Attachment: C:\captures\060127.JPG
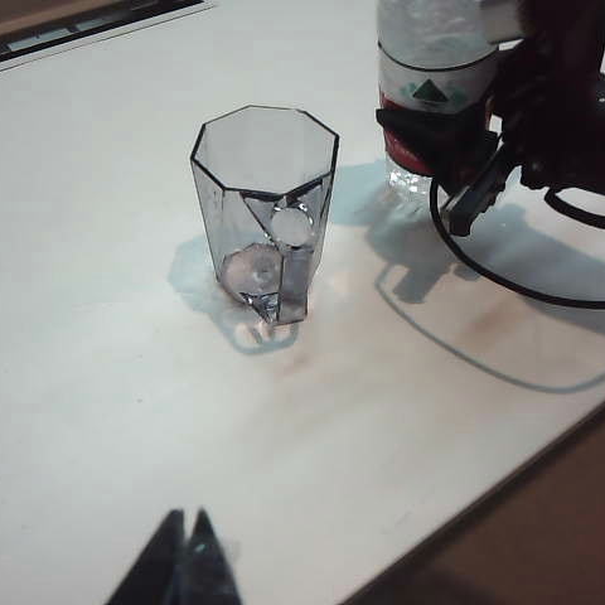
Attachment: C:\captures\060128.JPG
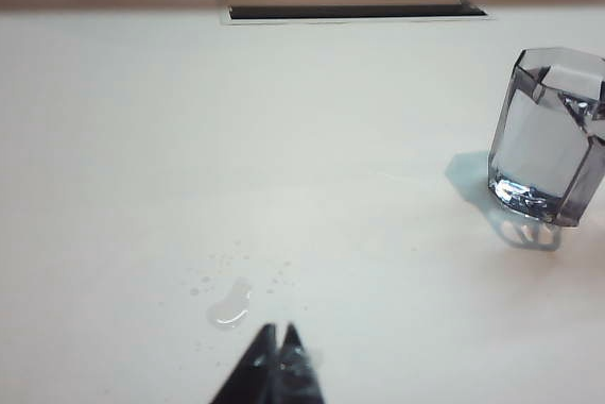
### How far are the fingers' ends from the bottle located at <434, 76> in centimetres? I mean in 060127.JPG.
30.1 centimeters.

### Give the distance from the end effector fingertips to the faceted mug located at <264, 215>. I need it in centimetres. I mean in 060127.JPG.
20.6 centimeters.

